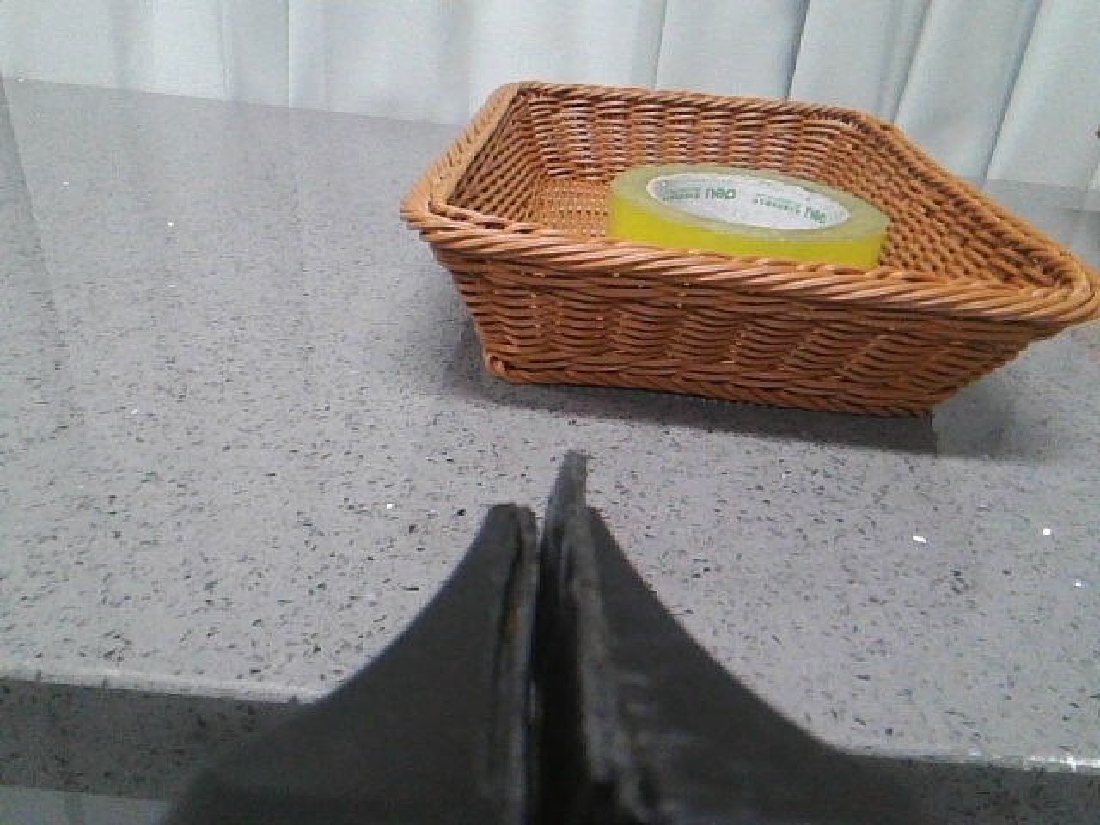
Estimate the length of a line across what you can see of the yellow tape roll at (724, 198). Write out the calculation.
Physical size ~ 10.5 cm
Edge pixels: (612, 195), (885, 229)
Apparent size = sqrt((885 - 612)**2 + (229 - 195)**2) = 275 px
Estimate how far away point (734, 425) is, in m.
0.308
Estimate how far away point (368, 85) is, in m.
0.742
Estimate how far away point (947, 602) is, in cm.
23.2
